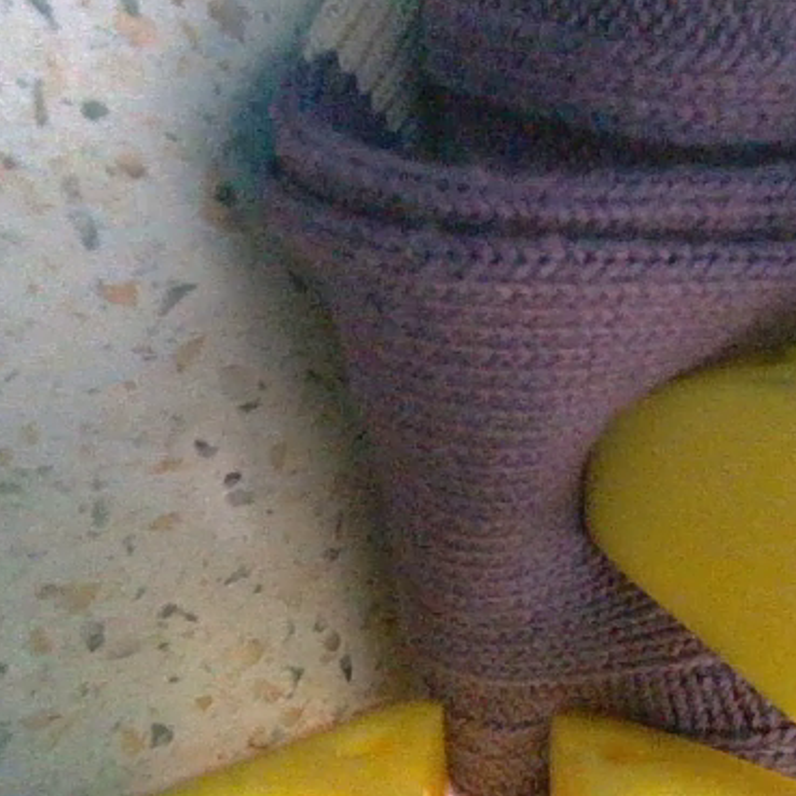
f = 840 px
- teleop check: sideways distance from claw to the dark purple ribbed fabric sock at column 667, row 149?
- 0.5 in right.
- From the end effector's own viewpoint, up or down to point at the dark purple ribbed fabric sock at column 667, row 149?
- Up.
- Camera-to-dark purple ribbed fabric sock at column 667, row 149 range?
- 2.4 in.
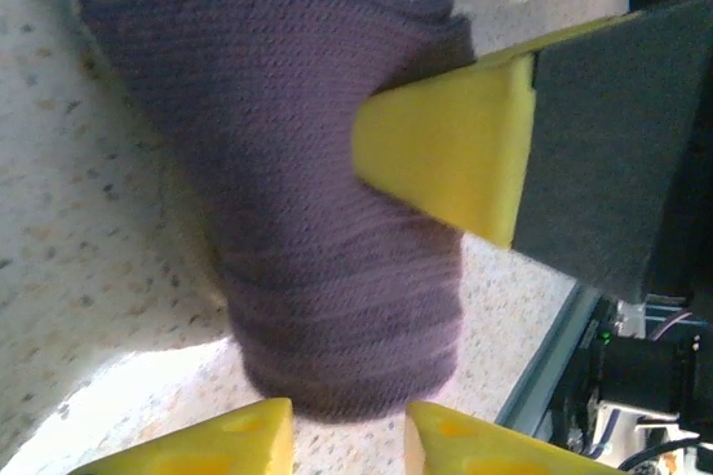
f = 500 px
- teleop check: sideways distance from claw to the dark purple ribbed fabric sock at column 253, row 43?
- 0.6 in left.
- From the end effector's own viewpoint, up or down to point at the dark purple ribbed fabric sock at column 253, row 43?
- Up.
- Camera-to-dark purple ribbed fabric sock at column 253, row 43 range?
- 3.3 in.
